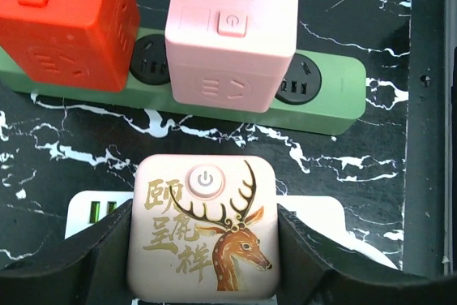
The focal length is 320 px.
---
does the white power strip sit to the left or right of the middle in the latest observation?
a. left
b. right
a
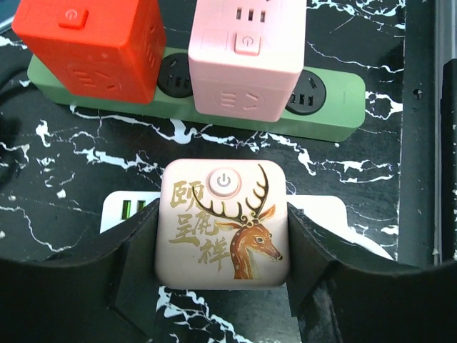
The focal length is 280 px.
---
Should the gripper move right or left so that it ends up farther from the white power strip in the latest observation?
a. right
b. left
a
